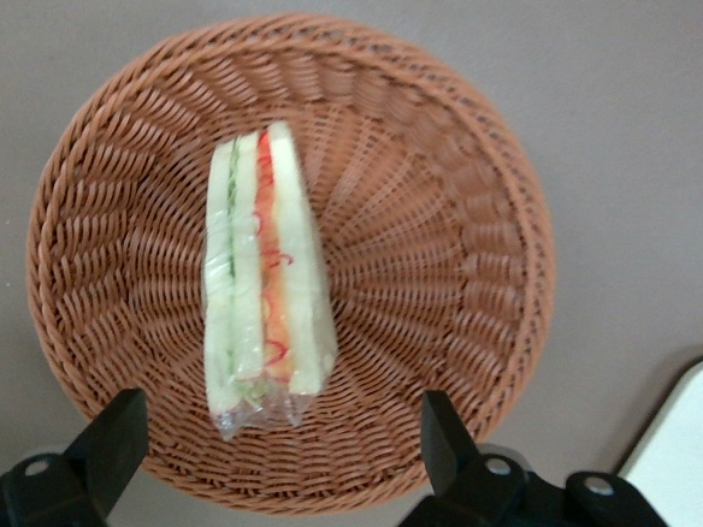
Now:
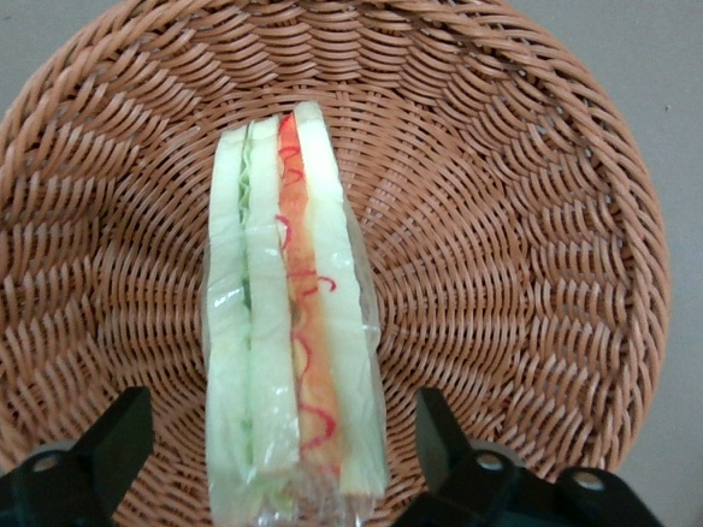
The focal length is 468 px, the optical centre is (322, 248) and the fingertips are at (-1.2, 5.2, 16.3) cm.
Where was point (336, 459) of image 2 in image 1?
[286, 371]
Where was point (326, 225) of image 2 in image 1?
[288, 218]
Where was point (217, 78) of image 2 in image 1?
[212, 103]
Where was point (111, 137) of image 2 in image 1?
[133, 151]
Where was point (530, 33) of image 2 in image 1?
[440, 71]
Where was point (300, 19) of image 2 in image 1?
[271, 60]
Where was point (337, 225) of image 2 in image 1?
[296, 218]
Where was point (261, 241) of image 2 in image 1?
[242, 229]
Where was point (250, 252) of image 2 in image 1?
[235, 237]
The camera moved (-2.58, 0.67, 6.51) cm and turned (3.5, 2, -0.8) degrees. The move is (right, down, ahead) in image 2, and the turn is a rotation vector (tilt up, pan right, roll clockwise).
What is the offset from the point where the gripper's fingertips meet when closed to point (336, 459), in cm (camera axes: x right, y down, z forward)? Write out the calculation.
Match in image 1: (286, 371)
Lens distortion: small
With the camera's turn undone = (286, 371) rotated by (-3.5, -2, 0.8) degrees = (267, 402)
Disparity in x = 267 - 336 = -69 px
Pixels from centre = 267 - 322 = -55 px
Depth = (focal length * move right - pixels from centre * move ahead) / disparity = (468 * (-2.58) - (-55) * 6.51) / (-69) = (-1207.44 - (-358.05)) / (-69) = -849.39 / (-69) = 12.3 cm
Right of the camera = (x - centre x) * depth / focal length = (336 - 322) * 12.3 / 468 = 0.4 cm
Down from the camera = (y - centre y) * depth / focal length = (459 - 248) * 12.3 / 468 = 5.5 cm
From the fingertips = (right, down, depth) - fingertips = (0.4, 5.5, 12.3) - (-1.2, 5.2, 16.3) = (1.6, 0.3, -4.0) cm
Between the fingers? maybe
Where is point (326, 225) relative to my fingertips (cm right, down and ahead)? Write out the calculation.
Match in image 1: (288, 218)
Lens distortion: small
With the camera's turn undone = (288, 218) rotated by (-3.5, -2, 0.8) degrees = (272, 246)
Disparity in x = 272 - 326 = -54 px
Pixels from centre = 272 - 322 = -50 px
Depth = (focal length * move right - pixels from centre * move ahead) / disparity = (468 * (-2.58) - (-50) * 6.51) / (-54) = (-1207.44 - (-325.5)) / (-54) = -881.94 / (-54) = 16.3 cm
Right of the camera = (x - centre x) * depth / focal length = (326 - 322) * 16.3 / 468 = 0.1 cm
Down from the camera = (y - centre y) * depth / focal length = (225 - 248) * 16.3 / 468 = -0.8 cm
From the fingertips = (right, down, depth) - fingertips = (0.1, -0.8, 16.3) - (-1.2, 5.2, 16.3) = (1.3, -6.0, 0.0) cm
Between the fingers? no
